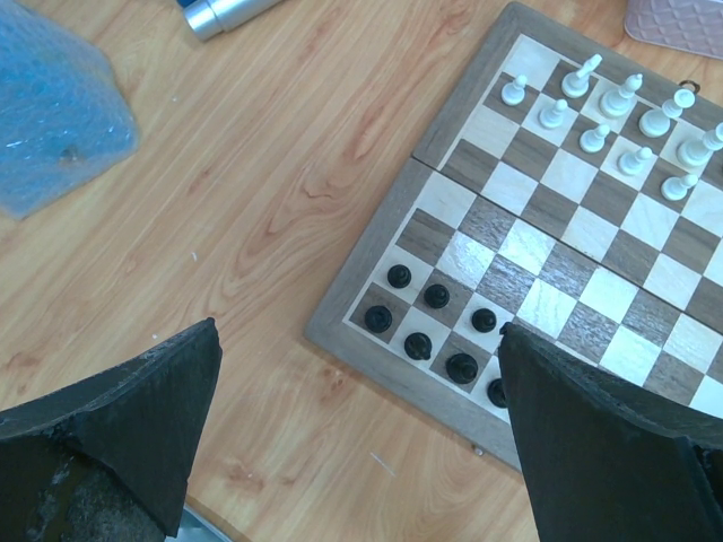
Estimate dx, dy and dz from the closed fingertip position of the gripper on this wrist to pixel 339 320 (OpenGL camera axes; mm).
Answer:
(-14, -14, -175)

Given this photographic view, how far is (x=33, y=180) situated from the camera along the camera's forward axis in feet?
1.101

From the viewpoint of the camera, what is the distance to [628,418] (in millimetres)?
80

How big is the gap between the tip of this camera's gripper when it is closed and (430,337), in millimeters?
179

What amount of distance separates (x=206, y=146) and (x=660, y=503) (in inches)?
14.48

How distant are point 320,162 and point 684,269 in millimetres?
262

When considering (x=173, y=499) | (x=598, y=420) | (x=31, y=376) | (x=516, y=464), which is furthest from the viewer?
(x=31, y=376)

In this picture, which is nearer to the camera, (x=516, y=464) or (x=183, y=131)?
(x=516, y=464)

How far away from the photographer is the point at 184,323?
35.3 cm

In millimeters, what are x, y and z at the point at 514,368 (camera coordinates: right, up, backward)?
(42, -27, -134)

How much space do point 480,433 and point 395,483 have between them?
2.76 inches

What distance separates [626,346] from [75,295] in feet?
1.271

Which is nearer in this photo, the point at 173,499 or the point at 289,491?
the point at 173,499

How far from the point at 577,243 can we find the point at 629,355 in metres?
0.080

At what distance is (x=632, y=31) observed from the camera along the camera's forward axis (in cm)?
37.0

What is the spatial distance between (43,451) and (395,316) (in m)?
0.266

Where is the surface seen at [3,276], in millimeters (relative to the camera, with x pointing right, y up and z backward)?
(-268, -4, -363)

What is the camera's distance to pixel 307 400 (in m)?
0.342

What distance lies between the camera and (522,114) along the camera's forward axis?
1.122 feet

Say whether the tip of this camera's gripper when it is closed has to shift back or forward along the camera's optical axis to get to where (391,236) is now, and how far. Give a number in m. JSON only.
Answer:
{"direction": "forward", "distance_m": 0.183}

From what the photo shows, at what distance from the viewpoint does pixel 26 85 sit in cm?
27.6

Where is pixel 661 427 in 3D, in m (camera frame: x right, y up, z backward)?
(0.047, -0.024, -0.075)

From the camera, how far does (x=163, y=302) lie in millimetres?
356

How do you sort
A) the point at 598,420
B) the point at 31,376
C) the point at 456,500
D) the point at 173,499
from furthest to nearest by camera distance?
the point at 31,376
the point at 456,500
the point at 173,499
the point at 598,420

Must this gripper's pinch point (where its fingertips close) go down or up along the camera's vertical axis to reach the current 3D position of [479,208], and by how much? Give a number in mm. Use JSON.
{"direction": "up", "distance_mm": 61}

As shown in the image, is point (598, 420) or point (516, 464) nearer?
point (598, 420)

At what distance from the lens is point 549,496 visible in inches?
4.29
